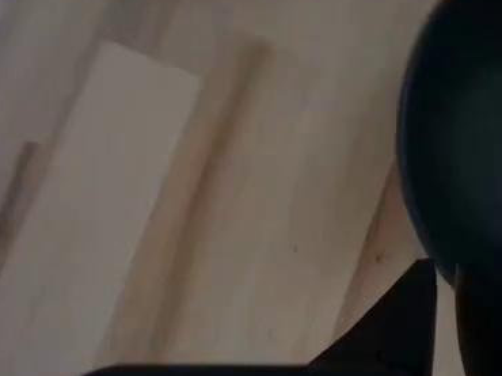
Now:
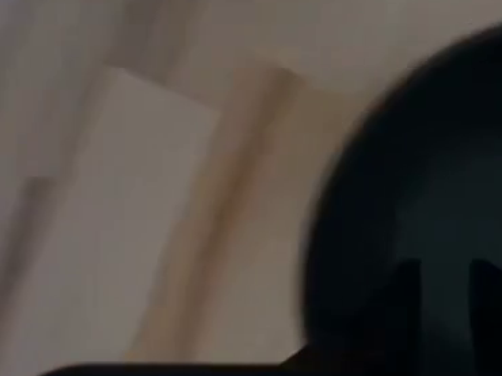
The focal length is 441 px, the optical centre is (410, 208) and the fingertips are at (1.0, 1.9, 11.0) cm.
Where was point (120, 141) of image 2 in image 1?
[109, 107]
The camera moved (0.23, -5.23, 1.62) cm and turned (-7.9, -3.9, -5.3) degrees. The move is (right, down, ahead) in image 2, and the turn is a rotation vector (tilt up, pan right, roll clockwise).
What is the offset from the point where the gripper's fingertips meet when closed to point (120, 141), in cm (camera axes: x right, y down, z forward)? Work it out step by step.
In image 1: (109, 107)
Lens distortion: small
Corrected for the turn = (109, 107) rotated by (7.9, 3.9, 5.3) degrees = (152, 20)
Parallax in y = 20 - 141 = -121 px
Pixels from centre = 20 - 208 = -188 px
Depth = (focal length · move down - pixels from centre · move ahead) / parallax = (441 · (-5.23) - (-188) · 1.62) / (-121) = (-2306.43 - (-304.56)) / (-121) = -2001.87 / (-121) = 16.5 cm
Right of the camera = (x - centre x) · depth / focal length = (120 - 410) · 16.5 / 441 = -10.9 cm
Down from the camera = (y - centre y) · depth / focal length = (141 - 208) · 16.5 / 441 = -2.5 cm
From the fingertips = (right, down, depth) - fingertips = (-10.9, -2.5, 16.5) - (1.0, 1.9, 11.0) = (-11.9, -4.4, 5.5) cm
Is that point where the fingertips would close? no
